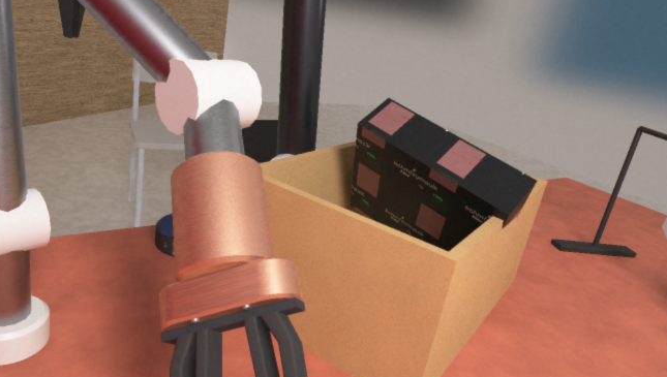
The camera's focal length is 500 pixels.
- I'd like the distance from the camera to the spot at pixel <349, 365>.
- ~52.8 cm.
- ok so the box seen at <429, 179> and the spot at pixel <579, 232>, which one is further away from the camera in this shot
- The spot at pixel <579, 232>.
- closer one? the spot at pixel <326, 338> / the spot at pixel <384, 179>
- The spot at pixel <326, 338>.
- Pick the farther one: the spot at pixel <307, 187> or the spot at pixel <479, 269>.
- The spot at pixel <307, 187>.
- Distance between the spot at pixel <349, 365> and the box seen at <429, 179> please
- ~23.0 cm.
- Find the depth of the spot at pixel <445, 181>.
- ~58.3 cm.
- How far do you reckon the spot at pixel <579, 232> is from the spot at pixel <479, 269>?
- ~64.7 cm.
